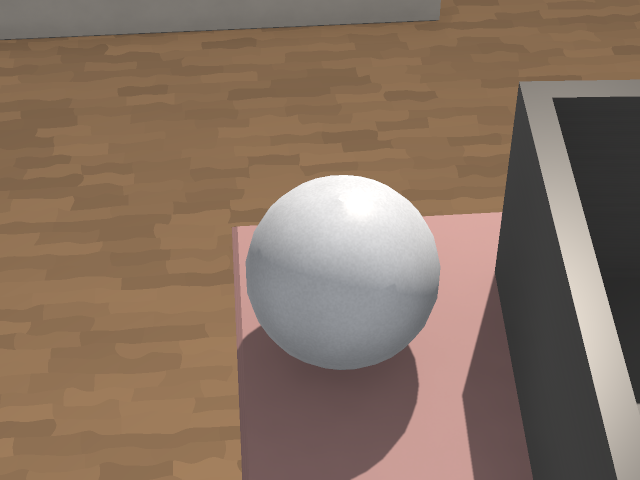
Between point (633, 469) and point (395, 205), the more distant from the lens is point (395, 205).
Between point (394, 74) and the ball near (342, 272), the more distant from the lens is point (394, 74).
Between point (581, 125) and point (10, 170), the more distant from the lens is point (10, 170).
